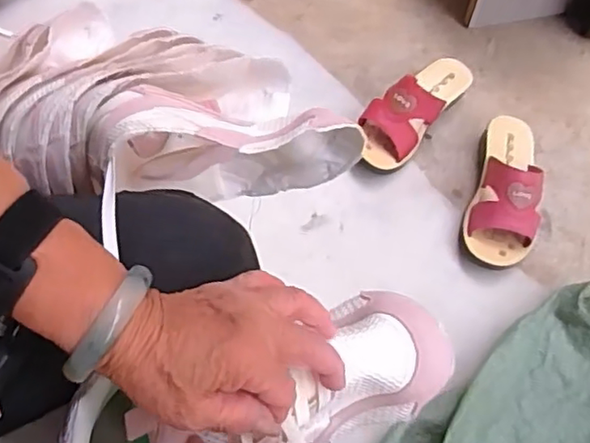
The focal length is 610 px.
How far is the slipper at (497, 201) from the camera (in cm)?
78.6
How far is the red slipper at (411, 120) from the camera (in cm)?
84.5
